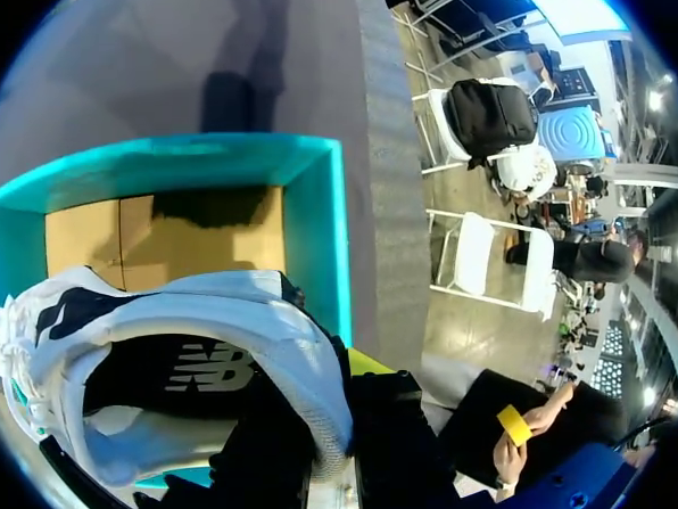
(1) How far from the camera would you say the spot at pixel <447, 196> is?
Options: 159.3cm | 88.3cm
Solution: 159.3cm
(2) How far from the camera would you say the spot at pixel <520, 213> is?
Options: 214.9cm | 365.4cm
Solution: 214.9cm
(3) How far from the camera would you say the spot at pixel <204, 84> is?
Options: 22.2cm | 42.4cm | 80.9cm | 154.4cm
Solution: 22.2cm
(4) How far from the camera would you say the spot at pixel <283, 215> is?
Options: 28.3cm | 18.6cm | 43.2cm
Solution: 28.3cm
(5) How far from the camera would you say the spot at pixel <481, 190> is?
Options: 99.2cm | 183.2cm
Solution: 183.2cm
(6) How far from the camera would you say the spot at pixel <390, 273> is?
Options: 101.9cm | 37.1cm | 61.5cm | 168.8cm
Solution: 37.1cm
